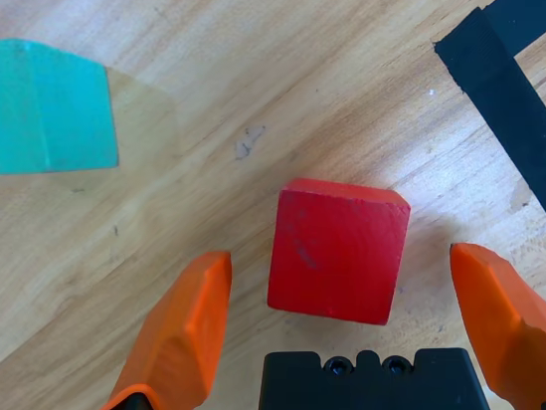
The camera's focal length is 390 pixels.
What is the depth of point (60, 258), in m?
0.18
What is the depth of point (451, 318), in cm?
16.5
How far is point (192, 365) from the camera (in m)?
0.11
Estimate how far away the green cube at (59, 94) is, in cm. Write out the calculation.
Physical size ≈ 4.1 cm
Edge pixels: (59, 50), (59, 171)
Size in pixels = 171 - 50 = 121 px
Depth = focal length · physical size / size in pixels = 390 · 4.1 / 121 = 13.2 cm
